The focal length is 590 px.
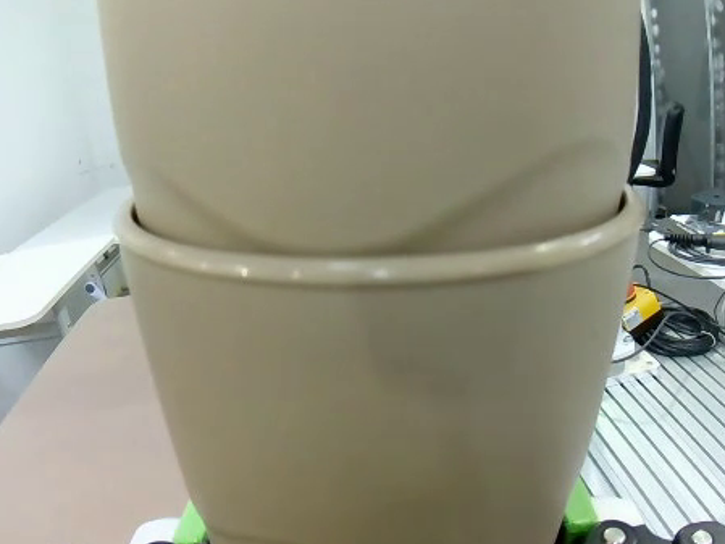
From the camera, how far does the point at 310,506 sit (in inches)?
2.94

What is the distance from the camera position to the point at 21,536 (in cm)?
44.0

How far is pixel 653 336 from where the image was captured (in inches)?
35.76

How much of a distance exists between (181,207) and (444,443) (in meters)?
0.042

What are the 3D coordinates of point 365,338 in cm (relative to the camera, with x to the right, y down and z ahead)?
(0.0, 0.7, 6.3)

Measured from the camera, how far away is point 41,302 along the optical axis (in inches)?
42.09

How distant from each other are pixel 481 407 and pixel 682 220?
1.302 metres

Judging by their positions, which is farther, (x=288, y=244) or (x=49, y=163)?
(x=49, y=163)

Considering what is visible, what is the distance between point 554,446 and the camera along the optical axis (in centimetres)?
7.8

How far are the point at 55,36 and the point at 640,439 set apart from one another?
338.2cm

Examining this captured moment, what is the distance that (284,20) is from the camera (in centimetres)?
5.3

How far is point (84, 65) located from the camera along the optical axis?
3.069m

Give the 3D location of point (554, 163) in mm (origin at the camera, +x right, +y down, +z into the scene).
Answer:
(21, -12, 61)

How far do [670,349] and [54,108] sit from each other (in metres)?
3.055

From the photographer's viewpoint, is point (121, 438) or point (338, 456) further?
point (121, 438)

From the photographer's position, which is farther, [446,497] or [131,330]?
[131,330]

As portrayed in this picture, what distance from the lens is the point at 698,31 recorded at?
10.965 feet
